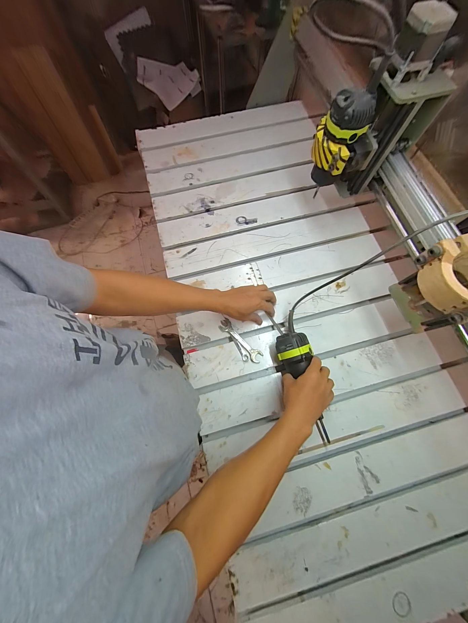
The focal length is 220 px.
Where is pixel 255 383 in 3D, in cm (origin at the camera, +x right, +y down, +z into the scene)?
(5.2, 17.6, 55.1)

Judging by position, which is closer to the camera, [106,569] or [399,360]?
[106,569]

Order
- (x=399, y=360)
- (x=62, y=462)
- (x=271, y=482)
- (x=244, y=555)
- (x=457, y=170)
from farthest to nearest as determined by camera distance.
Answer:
(x=457, y=170)
(x=399, y=360)
(x=244, y=555)
(x=271, y=482)
(x=62, y=462)

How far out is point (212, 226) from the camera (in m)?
0.685

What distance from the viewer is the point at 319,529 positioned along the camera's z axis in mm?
464

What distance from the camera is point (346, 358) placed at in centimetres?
56.6

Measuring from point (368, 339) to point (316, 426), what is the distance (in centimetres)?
25.9

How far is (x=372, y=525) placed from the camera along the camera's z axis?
1.518 ft

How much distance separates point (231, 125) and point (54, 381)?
0.964m

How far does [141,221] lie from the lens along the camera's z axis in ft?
5.309

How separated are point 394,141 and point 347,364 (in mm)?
487

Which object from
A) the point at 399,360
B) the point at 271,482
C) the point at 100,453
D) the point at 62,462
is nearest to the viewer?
the point at 62,462

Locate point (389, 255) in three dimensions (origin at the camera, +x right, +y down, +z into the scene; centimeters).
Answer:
(45.2, -16.2, 65.4)

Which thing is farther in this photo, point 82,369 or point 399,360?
point 399,360

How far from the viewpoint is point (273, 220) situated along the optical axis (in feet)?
2.263

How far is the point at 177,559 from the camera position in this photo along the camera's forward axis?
0.230m

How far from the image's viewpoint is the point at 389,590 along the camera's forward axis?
0.432 meters

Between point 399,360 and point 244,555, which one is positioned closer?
point 244,555

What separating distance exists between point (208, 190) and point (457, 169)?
796 millimetres

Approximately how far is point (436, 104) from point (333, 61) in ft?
1.652

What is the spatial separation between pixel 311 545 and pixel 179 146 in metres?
1.139

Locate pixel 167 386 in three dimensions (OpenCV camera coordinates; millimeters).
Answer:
(-115, 131, 390)

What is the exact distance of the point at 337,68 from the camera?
0.712m
